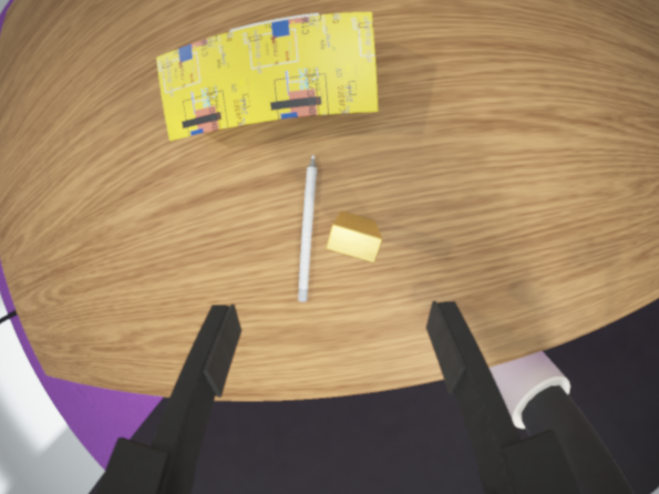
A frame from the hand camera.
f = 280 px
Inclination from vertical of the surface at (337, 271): 90°
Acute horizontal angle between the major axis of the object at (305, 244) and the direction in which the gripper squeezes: 84°
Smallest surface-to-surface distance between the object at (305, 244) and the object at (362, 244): 20 millimeters
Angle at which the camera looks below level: 76°
